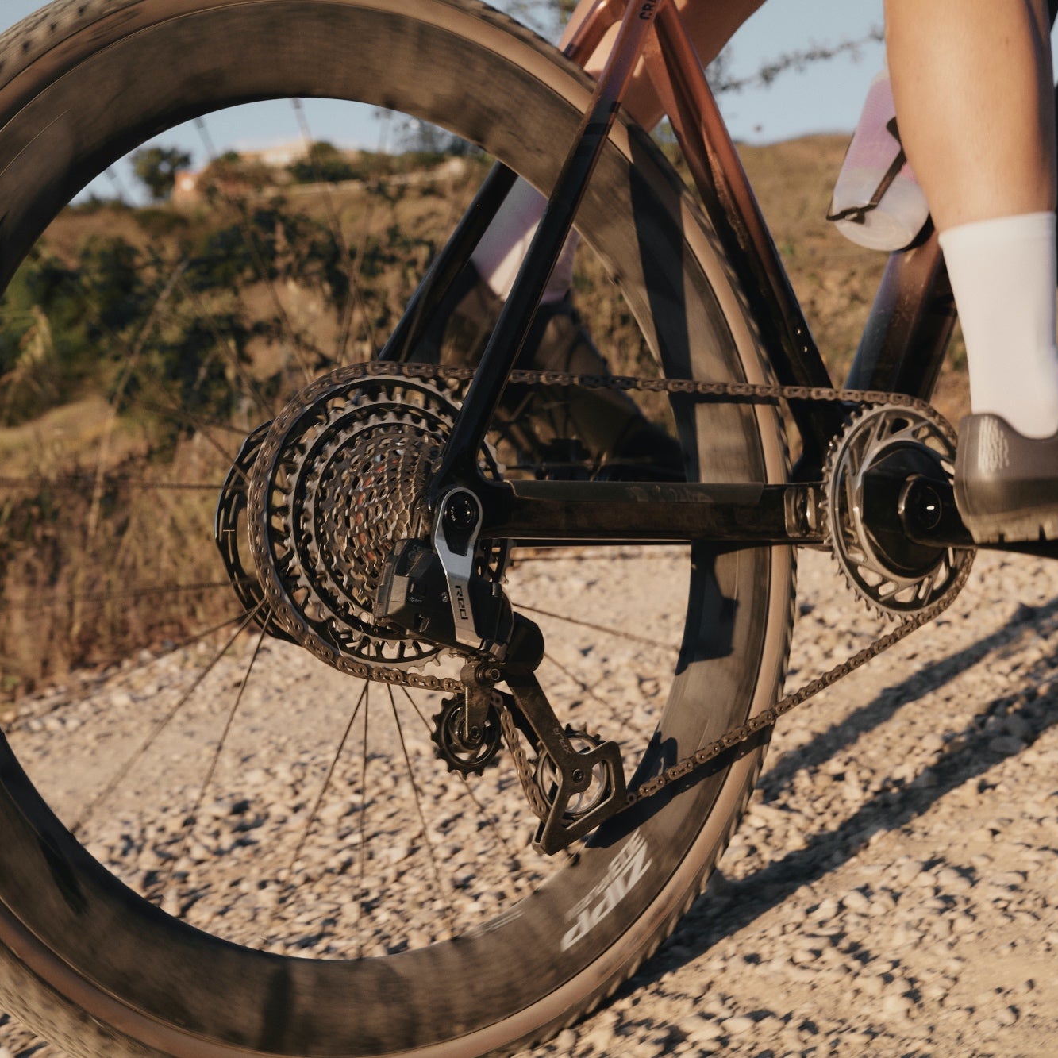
What is the distance between the bicycle cassette seen at <348, 509> and the white cycling sock seen at <1009, 318>, measured point to point? 57 cm
Is the breadth of the bicycle cassette seen at <348, 509> smaller than 8.8 cm? Write 1 for yes and 0 for no. 0
Would you mind estimating how wide the white cycling sock seen at <1009, 318> is? 8 cm
